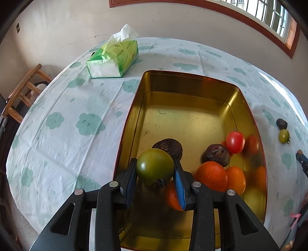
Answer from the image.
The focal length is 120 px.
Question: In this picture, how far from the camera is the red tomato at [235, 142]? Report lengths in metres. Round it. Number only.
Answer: 0.14

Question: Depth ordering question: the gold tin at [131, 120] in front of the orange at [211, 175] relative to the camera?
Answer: No

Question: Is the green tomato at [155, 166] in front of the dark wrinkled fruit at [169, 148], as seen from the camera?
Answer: Yes

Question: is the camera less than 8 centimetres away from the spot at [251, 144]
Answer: No

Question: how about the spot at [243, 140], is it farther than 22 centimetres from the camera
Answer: No

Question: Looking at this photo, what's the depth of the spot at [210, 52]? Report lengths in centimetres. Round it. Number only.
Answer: 35

